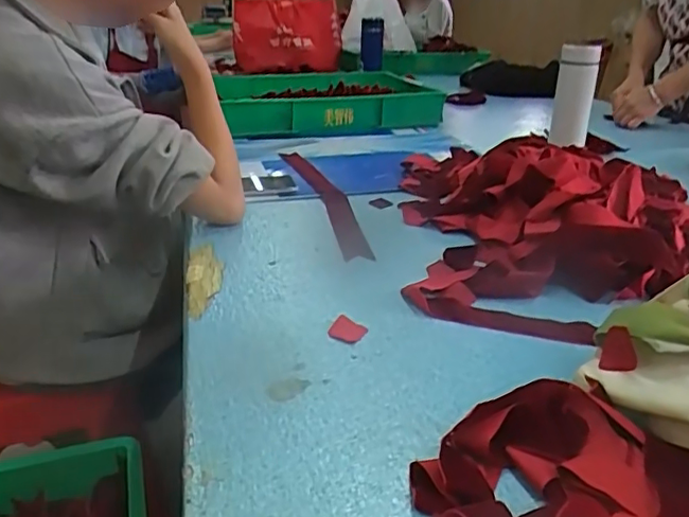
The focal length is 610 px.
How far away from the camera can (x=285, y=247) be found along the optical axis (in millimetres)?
780

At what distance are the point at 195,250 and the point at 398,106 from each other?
29.32 inches

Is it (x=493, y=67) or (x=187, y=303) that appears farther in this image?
(x=493, y=67)

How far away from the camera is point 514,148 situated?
36.04 inches

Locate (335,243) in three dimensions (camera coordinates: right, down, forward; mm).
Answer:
(-12, -20, 793)

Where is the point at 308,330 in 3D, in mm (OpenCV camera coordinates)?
(-34, 69, 587)

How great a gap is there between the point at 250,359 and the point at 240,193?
32.4 cm

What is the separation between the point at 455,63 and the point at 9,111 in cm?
175.6

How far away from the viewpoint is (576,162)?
80.0 cm

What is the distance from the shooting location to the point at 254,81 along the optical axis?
5.046ft

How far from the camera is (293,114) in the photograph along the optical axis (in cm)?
128.4

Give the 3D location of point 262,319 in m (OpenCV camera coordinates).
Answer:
(-0.082, 0.061, 0.611)

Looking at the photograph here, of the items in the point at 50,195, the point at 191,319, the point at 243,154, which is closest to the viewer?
the point at 191,319

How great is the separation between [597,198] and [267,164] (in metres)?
0.58

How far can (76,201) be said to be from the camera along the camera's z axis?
0.74 meters

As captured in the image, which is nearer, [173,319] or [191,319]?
[191,319]

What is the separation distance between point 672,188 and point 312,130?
0.73 m

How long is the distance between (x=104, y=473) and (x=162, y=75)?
1.32m

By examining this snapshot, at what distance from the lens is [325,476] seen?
0.41 metres

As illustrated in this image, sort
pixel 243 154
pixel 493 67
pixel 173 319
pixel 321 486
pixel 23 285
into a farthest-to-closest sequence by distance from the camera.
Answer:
pixel 493 67
pixel 243 154
pixel 173 319
pixel 23 285
pixel 321 486

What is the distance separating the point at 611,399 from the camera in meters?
0.45

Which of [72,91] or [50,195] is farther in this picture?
[50,195]

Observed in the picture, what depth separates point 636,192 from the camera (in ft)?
2.37
